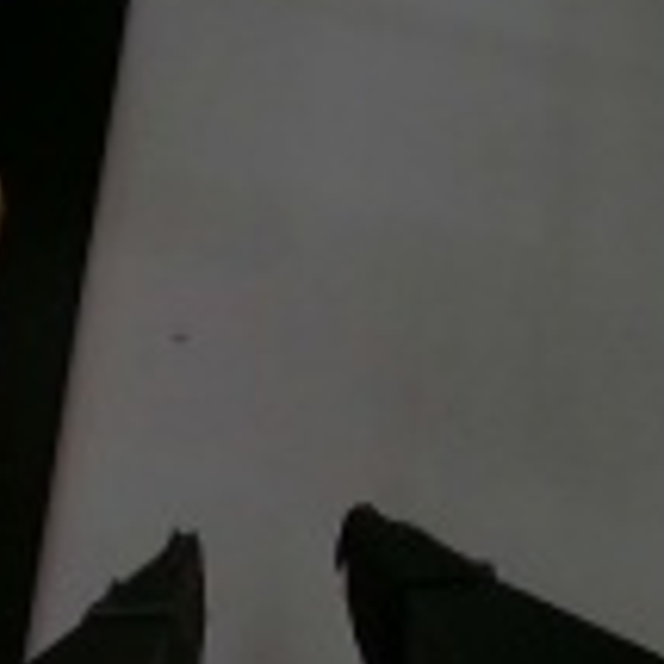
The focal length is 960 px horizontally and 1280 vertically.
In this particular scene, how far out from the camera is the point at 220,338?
20.3 centimetres

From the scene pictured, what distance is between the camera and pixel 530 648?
97mm

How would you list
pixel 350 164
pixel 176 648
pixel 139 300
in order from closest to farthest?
pixel 176 648 → pixel 139 300 → pixel 350 164

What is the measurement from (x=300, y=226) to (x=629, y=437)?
8.0cm

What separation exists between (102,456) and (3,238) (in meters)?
0.04

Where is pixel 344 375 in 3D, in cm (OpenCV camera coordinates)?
(0.2, 0.7, 20.6)

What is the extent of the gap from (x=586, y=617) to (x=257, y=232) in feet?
0.30

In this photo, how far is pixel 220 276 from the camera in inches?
8.19

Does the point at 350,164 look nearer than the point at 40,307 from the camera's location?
No

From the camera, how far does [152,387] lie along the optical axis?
197 millimetres

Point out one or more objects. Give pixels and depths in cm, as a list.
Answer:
- board (586,108): 23.9 cm

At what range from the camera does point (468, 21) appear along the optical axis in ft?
0.79

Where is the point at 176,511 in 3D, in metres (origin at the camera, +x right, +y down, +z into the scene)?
(-0.031, 0.027, 0.189)

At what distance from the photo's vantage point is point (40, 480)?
0.19m

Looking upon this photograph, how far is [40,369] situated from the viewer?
195 mm

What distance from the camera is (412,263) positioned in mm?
217

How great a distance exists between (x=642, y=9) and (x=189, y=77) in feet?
0.38

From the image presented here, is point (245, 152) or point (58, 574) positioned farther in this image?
point (245, 152)
